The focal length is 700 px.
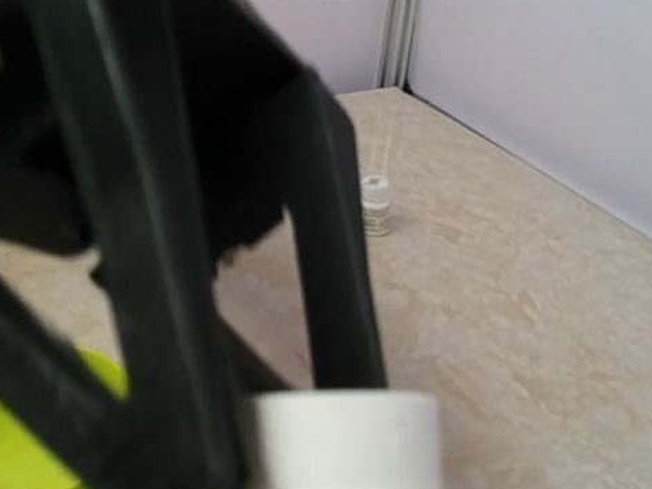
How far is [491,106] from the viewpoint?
0.89m

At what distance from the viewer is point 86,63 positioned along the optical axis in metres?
0.08

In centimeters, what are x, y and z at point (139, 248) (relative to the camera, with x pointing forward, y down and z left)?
(7.6, 0.1, 2.1)

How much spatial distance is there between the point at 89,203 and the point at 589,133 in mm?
771

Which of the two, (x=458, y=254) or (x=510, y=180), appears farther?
(x=510, y=180)

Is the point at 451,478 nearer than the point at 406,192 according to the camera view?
Yes

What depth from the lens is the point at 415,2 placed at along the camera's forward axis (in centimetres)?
95.5

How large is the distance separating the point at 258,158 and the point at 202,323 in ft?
0.25

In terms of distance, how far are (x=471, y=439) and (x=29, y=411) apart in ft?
1.32

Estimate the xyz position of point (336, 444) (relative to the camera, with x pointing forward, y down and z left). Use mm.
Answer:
(78, 23, -1)

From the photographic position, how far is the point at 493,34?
85.3 centimetres

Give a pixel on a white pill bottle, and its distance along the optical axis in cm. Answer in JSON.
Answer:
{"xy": [345, 447], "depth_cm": 7.8}

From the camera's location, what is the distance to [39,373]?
8.0 cm

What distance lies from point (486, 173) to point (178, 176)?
2.381 ft

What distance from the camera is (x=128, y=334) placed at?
0.08m

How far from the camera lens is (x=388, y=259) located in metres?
0.61

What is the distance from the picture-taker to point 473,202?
71.6cm

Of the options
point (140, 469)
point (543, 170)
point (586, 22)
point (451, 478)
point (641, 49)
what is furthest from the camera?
point (543, 170)
